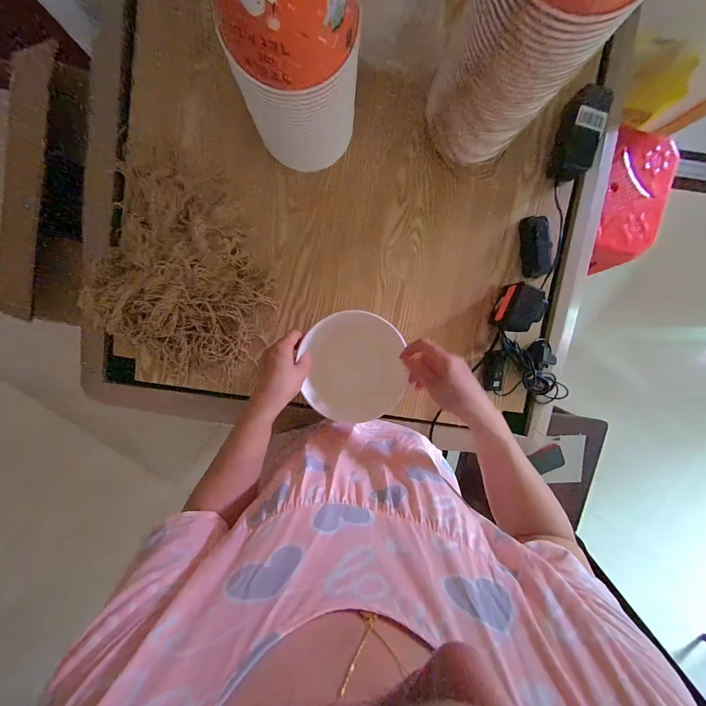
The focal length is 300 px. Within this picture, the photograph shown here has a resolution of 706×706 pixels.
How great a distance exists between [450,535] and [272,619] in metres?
0.169

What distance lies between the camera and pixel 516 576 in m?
0.267

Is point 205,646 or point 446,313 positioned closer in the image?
point 205,646

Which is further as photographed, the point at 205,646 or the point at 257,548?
the point at 257,548

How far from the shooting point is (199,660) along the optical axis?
0.183 meters

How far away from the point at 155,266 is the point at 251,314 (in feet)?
0.531

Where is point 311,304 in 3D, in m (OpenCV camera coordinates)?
(-0.078, -0.091, 0.566)

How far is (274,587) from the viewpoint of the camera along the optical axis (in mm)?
229

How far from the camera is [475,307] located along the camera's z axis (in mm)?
592

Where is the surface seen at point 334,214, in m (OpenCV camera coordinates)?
(-0.035, -0.255, 0.555)

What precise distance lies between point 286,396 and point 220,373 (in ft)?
0.706

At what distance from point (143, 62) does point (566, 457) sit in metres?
1.394

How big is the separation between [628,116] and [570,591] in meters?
1.227

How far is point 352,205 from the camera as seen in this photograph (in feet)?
1.825

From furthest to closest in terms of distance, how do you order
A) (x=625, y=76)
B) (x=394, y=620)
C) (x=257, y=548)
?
(x=625, y=76), (x=257, y=548), (x=394, y=620)

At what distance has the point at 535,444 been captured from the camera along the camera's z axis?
2.046 ft

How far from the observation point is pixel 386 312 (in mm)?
573

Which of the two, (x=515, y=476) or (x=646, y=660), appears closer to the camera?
(x=646, y=660)

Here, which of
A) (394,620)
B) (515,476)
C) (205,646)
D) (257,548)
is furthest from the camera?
(515,476)

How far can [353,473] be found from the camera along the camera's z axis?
0.375m

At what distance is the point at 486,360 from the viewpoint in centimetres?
57.4

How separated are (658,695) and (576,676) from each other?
46 millimetres

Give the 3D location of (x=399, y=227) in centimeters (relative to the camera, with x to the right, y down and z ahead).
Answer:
(8.7, -23.4, 56.1)
